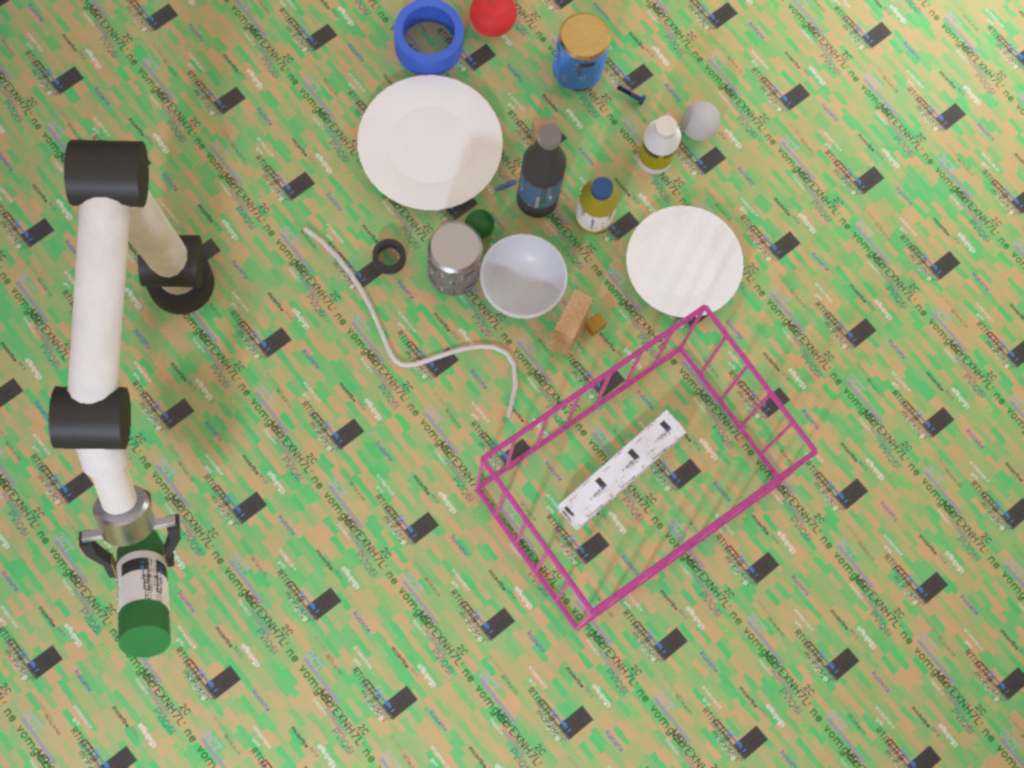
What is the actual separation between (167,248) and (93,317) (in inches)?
11.30

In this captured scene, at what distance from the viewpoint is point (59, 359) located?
7.143ft

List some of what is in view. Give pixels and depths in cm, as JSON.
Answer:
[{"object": "bowl", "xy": [523, 276], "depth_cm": 224.2}]

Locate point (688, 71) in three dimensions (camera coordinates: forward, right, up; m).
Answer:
(2.340, 0.261, 0.462)

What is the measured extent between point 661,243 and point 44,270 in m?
0.870

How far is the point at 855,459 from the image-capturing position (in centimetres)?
220.7

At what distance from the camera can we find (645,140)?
7.297 ft

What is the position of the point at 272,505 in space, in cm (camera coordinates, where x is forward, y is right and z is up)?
(214.4, -32.5, -16.5)

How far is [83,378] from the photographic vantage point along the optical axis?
1.710 m

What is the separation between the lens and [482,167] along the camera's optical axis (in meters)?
2.271

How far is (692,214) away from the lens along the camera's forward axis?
2265 millimetres

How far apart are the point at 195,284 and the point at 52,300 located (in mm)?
236

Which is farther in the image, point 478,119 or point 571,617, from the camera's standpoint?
point 478,119

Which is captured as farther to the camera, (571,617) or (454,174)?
(454,174)

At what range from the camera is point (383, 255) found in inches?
88.25

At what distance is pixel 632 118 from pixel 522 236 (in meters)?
0.266

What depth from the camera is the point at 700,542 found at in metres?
2.165
